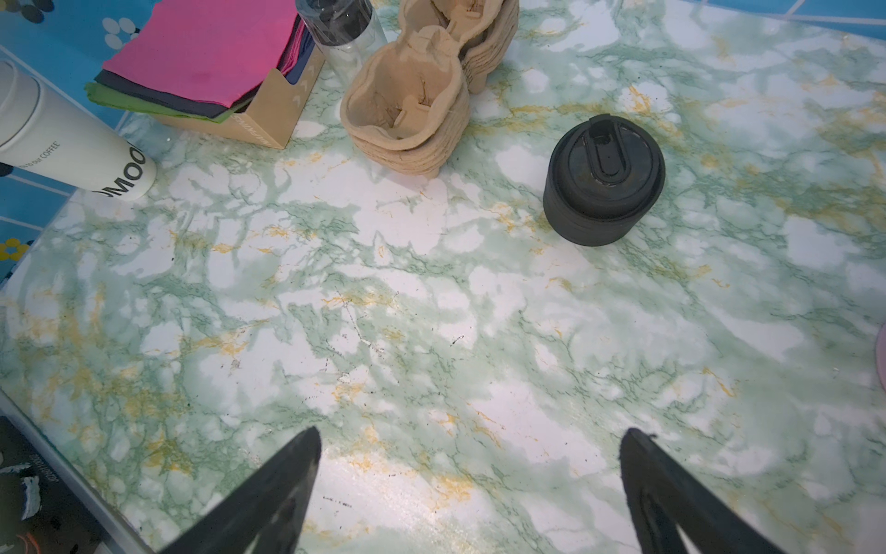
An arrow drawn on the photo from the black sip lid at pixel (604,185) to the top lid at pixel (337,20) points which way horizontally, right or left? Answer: Left.
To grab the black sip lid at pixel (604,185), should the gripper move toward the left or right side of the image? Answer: Right.
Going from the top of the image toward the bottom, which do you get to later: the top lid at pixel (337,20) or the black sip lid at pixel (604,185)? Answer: The black sip lid.
